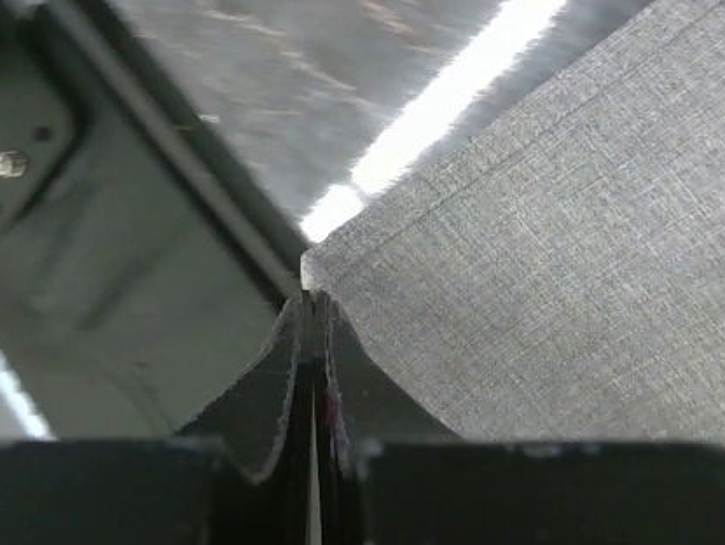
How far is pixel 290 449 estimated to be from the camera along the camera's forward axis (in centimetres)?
7.5

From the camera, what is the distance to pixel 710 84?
0.162 metres

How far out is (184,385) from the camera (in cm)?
23.9

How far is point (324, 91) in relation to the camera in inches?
7.91

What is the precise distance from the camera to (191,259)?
23.0 cm

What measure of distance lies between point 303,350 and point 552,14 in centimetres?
11.5

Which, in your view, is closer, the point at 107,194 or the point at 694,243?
the point at 694,243

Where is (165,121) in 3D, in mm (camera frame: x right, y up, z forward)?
(-67, 52, 227)

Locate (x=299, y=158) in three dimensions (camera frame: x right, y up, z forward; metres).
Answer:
(-0.019, 0.035, 0.208)

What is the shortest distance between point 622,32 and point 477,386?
0.329 ft

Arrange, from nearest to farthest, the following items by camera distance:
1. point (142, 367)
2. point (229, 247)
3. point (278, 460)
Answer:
point (278, 460)
point (229, 247)
point (142, 367)

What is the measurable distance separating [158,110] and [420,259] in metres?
0.106

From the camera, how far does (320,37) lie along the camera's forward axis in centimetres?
19.8

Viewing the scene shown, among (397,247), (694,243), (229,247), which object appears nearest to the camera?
(694,243)

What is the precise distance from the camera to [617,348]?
0.180 metres

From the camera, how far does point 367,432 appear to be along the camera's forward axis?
82 millimetres

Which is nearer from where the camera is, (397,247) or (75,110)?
(397,247)

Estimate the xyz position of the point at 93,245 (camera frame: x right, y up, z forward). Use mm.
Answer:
(-98, 10, 244)

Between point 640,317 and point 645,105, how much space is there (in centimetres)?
5.3

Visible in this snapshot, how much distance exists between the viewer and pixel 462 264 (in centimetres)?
19.1

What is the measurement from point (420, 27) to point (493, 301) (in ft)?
0.257

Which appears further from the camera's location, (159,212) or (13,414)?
(13,414)

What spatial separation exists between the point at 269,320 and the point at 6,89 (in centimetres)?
13.2
